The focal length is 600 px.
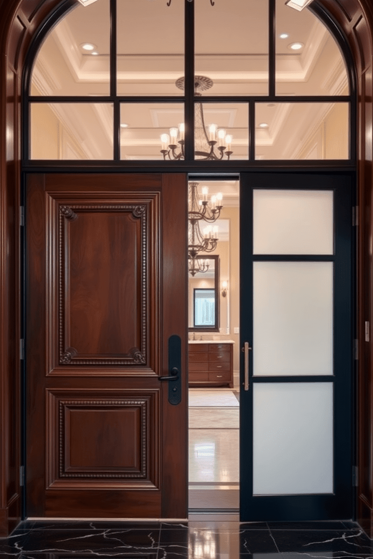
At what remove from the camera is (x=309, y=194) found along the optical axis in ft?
12.7

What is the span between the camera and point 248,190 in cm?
382

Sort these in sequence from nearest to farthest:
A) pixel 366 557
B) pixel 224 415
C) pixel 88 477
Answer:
1. pixel 366 557
2. pixel 88 477
3. pixel 224 415

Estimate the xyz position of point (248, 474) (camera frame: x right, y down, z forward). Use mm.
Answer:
(389, 1226, 3770)

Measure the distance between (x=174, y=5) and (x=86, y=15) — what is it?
58 centimetres

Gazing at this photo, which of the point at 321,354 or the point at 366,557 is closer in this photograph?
the point at 366,557

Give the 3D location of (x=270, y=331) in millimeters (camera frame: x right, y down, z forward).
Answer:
(537, 333, 3822)

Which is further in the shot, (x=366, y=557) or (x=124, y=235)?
(x=124, y=235)

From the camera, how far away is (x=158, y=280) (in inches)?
150

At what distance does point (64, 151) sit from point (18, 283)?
0.89 m

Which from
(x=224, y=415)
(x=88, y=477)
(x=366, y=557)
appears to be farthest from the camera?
(x=224, y=415)

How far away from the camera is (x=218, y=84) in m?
3.86

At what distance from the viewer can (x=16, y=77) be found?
12.4 feet

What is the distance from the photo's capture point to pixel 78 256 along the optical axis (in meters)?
3.84

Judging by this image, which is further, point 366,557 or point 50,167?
point 50,167

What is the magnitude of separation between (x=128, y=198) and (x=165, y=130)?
50 centimetres

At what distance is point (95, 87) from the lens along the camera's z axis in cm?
388

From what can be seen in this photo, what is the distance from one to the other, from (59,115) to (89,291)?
116 centimetres

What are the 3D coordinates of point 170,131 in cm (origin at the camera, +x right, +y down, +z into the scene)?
(-11, -96, 385)

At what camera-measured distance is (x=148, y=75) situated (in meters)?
3.86

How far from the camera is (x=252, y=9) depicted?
3.90 metres

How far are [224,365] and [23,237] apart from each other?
21.4 ft

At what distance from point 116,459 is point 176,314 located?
3.25ft
